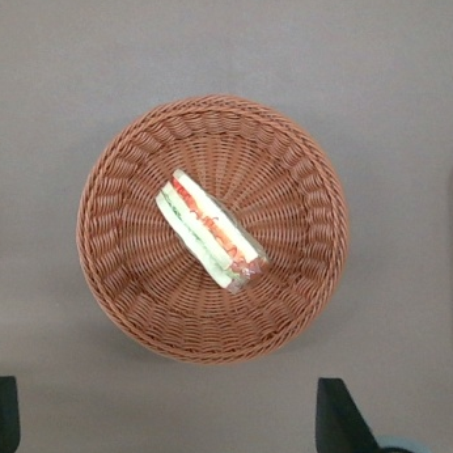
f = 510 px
**For someone looking through this camera's viewfinder, is the basket seen at 113,280 on their left or right?**
Left

**If this image were projected onto a see-through screen, is the basket seen at 113,280 on the right or left for viewers behind the screen?**
Right

